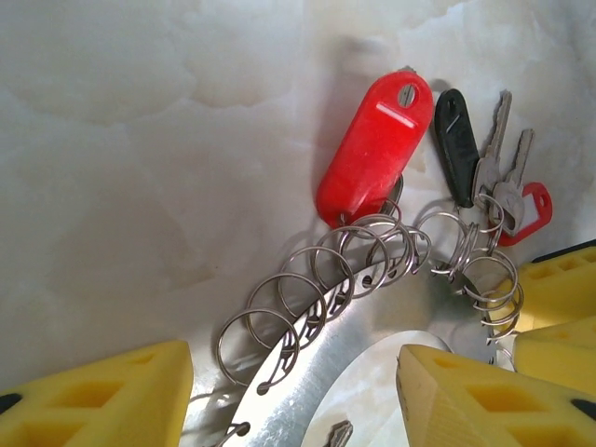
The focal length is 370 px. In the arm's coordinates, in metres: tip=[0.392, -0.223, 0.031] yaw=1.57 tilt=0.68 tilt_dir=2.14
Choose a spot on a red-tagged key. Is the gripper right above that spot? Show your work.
Red-tagged key: pixel (386, 130)
Spot straight below the gripper: (264, 339)
Gap right in the picture ≈ 0.029 m
Gap up in the picture ≈ 0.060 m
Picture right, in the arm's axes = (cos(yaw), sin(yaw)) = (cos(1.57), sin(1.57)) = (0.001, 1.000)
Picture up, in the arm's axes = (-sin(yaw), cos(yaw)) = (-1.000, 0.001)
Move = gap right * picture right + gap up * picture up = 0.029 * (0.001, 1.000) + 0.060 * (-1.000, 0.001) = (-0.060, 0.029) m
Goal = tip + move = (0.392, -0.223) + (-0.060, 0.029) = (0.332, -0.194) m
Length of the move = sqrt((-0.060)^2 + 0.029^2) = 0.067 m
Lined up (within 0.02 m)? 0.067 >= 0.02, so no
